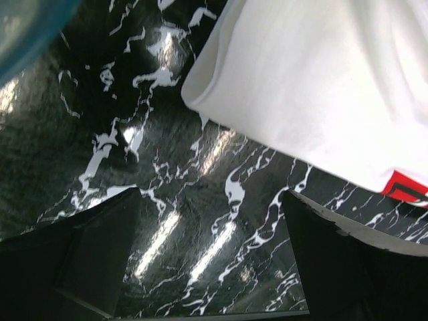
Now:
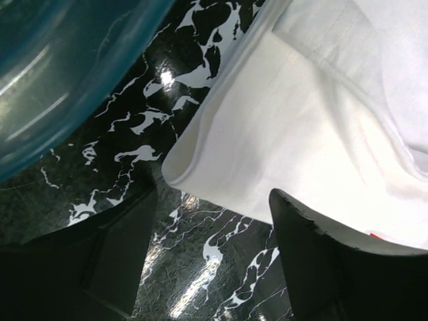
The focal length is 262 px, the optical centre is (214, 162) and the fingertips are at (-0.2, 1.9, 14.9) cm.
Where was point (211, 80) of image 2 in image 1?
out of view
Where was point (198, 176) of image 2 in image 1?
[218, 102]
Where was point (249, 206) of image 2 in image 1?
[271, 136]
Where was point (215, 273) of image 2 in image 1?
[238, 211]
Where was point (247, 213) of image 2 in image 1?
[270, 143]
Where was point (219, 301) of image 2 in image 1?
[242, 240]
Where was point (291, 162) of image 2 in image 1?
[314, 87]
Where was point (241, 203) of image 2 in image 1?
[263, 132]
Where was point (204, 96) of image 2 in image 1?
[222, 8]
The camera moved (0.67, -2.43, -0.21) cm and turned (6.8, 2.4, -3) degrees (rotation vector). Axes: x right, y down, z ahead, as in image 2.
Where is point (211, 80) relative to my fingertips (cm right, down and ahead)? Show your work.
In image 1: out of view, so can't triangulate
Estimated depth ~ 13.0 cm
Right of the camera = (x - centre x) * depth / focal length = (211 - 214) * 13.0 / 262 = -0.1 cm
Down from the camera = (y - centre y) * depth / focal length = (80 - 162) * 13.0 / 262 = -4.1 cm
From the fingertips = (right, down, depth) - fingertips = (-0.1, -4.1, 13.0) - (-0.2, 1.9, 14.9) = (0.1, -6.0, -1.9) cm
Between the fingers? no
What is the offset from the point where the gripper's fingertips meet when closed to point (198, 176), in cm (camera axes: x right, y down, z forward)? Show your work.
In image 1: (218, 102)
Lens distortion: small
Corrected for the turn = (218, 102) rotated by (-6.8, -2.4, 3) degrees = (209, 134)
Parallax in y = 134 - 176 = -42 px
Pixels from centre = 134 - 162 = -28 px
Depth = (focal length * move down - pixels from centre * move ahead) / parallax = (262 * (-2.43) - (-28) * (-0.21)) / (-42) = (-636.66 - 5.88) / (-42) = -642.54 / (-42) = 15.3 cm
Right of the camera = (x - centre x) * depth / focal length = (198 - 214) * 15.3 / 262 = -0.9 cm
Down from the camera = (y - centre y) * depth / focal length = (176 - 162) * 15.3 / 262 = 0.8 cm
From the fingertips = (right, down, depth) - fingertips = (-0.9, 0.8, 15.3) - (-0.2, 1.9, 14.9) = (-0.7, -1.1, 0.4) cm
Between the fingers? maybe
